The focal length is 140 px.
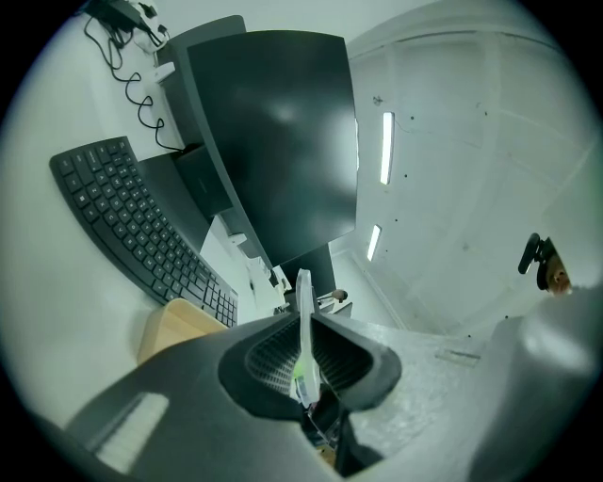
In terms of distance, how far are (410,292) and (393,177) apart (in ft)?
8.591

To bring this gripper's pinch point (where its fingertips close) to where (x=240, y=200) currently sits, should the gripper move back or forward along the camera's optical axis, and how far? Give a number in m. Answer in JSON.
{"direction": "forward", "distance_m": 0.150}

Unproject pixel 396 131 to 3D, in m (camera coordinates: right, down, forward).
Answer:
(1.673, -1.974, 1.879)

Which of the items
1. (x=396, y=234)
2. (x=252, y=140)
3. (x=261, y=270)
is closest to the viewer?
(x=252, y=140)

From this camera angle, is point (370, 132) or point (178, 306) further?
point (370, 132)

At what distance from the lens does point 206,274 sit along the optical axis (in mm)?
262

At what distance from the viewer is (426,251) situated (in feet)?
7.216

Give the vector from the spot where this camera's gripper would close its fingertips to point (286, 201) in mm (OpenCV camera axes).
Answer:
(-41, -140, 191)

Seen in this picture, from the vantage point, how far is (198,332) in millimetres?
197

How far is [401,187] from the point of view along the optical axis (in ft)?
7.563

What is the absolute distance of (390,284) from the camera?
3381 millimetres

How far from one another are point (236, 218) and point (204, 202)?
0.490 feet

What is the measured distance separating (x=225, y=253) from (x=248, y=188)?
9.68 inches

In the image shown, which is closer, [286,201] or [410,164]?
[286,201]

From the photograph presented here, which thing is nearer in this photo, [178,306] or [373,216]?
[178,306]

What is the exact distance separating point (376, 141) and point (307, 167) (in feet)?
10.207

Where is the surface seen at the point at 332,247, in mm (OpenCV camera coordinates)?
(906, 162, 4245)

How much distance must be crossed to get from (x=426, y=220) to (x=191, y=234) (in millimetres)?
3037

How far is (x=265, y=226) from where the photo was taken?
0.317 m

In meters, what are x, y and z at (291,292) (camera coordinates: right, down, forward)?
(-0.065, 0.314, 0.852)

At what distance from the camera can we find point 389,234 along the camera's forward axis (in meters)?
2.995

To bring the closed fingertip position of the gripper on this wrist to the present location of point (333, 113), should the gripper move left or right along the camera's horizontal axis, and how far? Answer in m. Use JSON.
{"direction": "right", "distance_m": 0.051}

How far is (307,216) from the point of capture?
0.346 metres

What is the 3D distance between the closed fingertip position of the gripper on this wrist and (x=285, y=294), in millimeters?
790

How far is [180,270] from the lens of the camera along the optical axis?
0.627 ft

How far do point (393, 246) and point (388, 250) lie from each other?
0.213 m

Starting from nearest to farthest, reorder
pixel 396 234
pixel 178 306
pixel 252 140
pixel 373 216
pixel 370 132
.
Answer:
1. pixel 178 306
2. pixel 252 140
3. pixel 370 132
4. pixel 396 234
5. pixel 373 216
